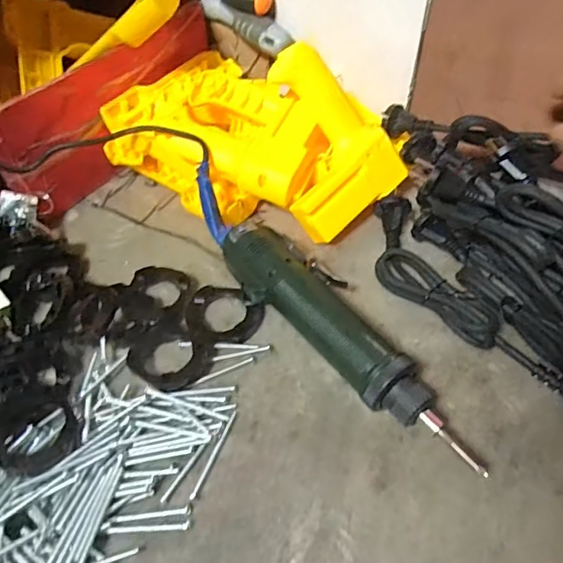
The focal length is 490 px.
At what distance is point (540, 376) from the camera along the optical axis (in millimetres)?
336

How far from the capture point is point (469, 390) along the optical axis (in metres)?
0.344

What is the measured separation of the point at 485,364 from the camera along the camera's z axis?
35.6cm

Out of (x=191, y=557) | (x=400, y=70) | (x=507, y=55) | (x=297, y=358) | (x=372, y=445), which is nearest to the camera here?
(x=191, y=557)

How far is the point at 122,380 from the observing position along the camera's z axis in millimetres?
370

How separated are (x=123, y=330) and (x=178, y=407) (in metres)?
0.086

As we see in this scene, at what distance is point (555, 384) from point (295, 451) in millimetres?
183

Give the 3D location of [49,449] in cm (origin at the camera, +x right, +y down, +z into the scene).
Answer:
(-14.5, 10.5, 30.5)

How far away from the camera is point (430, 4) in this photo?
16.79 inches

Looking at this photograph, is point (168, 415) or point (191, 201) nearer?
point (168, 415)

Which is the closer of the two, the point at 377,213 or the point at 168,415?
the point at 168,415

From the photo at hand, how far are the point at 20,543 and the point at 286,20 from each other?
0.506m

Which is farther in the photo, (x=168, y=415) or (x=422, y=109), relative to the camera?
(x=422, y=109)

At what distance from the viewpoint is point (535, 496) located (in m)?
0.298

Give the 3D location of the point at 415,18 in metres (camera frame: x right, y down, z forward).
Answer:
(0.121, -0.238, 0.440)

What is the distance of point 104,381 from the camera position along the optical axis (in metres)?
0.361

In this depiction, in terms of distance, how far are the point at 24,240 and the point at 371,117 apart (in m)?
0.352

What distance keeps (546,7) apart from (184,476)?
0.449m

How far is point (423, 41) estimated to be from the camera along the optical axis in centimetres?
45.1

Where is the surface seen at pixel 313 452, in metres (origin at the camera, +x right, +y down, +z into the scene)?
(0.022, 0.113, 0.323)

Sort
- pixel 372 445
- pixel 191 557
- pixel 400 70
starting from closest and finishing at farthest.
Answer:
pixel 191 557
pixel 372 445
pixel 400 70

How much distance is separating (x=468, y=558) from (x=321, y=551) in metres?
0.084

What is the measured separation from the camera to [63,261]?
1.463 feet
